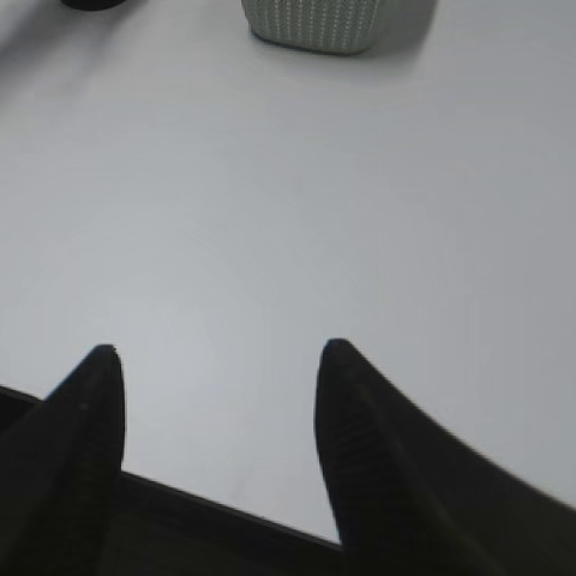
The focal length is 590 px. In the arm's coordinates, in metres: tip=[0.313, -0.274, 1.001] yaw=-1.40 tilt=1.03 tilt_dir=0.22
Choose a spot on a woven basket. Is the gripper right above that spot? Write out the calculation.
Woven basket: at (339, 27)
Spot straight below the gripper: (248, 557)
Error right in the image ≈ 0.091 m
Error up in the image ≈ 0.393 m
Image right, in the arm's axes = (cos(yaw), sin(yaw)) = (cos(-1.40), sin(-1.40)) = (0.170, -0.985)
Image up, in the arm's axes = (-sin(yaw), cos(yaw)) = (0.985, 0.170)
Move = error right * image right + error up * image up = 0.091 * (0.170, -0.985) + 0.393 * (0.985, 0.170) = (0.403, -0.023) m
Goal = tip + move = (0.313, -0.274) + (0.403, -0.023) = (0.716, -0.297) m
Length of the move = sqrt(0.403^2 + (-0.023)^2) = 0.404 m
Lined up (within 0.02 m)? 0.404 >= 0.02, so no
